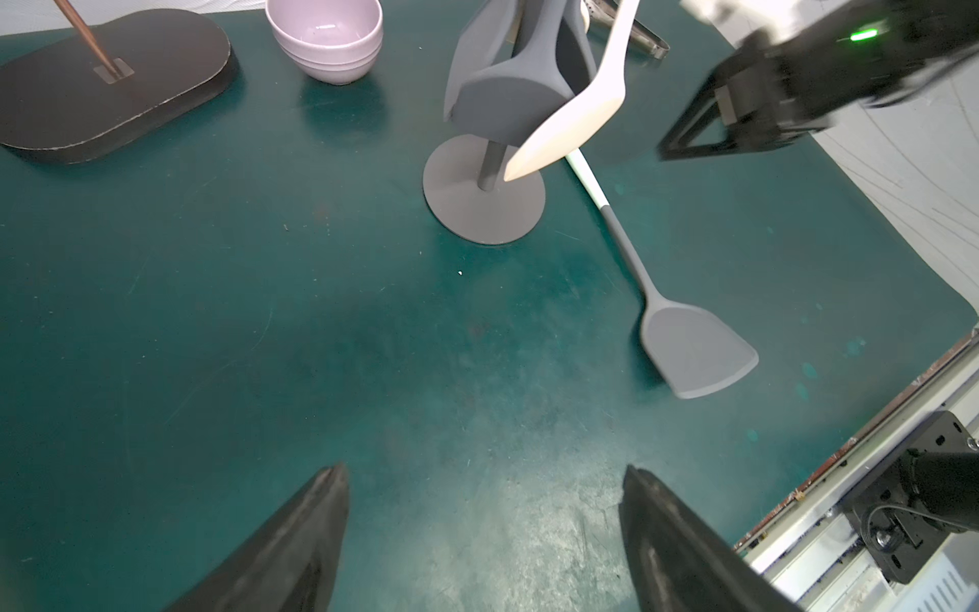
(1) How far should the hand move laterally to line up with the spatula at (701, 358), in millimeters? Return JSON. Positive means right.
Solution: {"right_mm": 205}
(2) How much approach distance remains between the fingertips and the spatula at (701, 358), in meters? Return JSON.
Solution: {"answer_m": 0.200}
